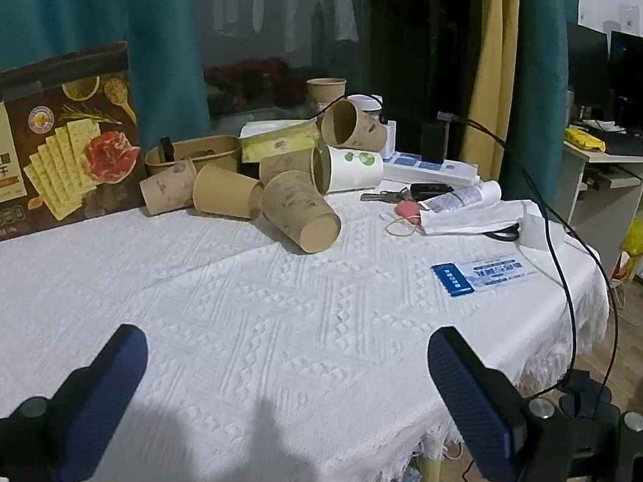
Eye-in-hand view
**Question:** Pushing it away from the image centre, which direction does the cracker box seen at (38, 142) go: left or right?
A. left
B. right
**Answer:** A

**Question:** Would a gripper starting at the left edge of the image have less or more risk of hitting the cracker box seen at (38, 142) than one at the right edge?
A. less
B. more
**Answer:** B

